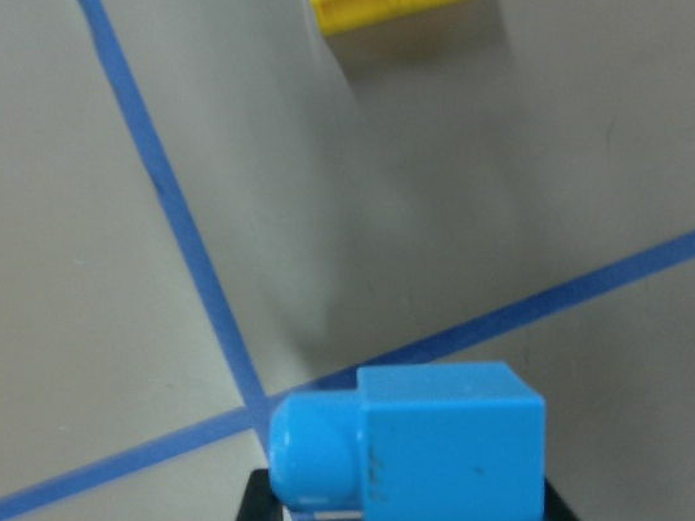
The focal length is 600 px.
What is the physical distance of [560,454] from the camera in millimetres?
229

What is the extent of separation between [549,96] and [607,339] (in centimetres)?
9.4

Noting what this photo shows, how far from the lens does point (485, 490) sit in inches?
5.02

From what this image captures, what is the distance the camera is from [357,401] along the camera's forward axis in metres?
0.142

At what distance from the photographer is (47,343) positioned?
0.788 ft

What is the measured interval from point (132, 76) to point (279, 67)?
0.057 metres

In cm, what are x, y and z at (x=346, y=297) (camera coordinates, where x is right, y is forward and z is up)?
(0.0, 23.0, -1.4)

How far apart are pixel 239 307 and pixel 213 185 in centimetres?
4.9

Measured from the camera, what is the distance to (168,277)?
236 millimetres

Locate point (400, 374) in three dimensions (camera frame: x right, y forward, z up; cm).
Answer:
(1.3, 14.8, -2.8)

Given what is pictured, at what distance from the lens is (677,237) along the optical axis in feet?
0.725

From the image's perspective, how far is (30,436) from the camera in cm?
24.2

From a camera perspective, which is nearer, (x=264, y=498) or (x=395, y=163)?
(x=264, y=498)

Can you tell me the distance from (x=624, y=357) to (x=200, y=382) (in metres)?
0.165

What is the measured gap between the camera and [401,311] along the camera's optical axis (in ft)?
0.750

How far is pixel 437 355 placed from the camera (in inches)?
8.98

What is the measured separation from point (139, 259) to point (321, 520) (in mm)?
136

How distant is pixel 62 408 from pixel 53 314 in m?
0.038

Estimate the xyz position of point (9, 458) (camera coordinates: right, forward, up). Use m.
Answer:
(-0.137, 0.242, -0.081)

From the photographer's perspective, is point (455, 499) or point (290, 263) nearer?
point (455, 499)
